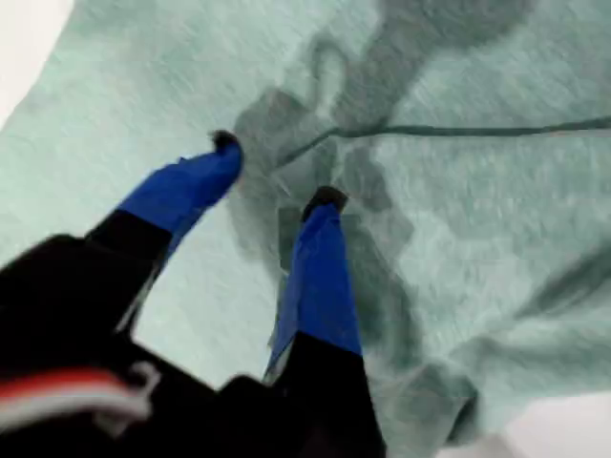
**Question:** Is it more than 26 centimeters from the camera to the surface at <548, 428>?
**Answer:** no

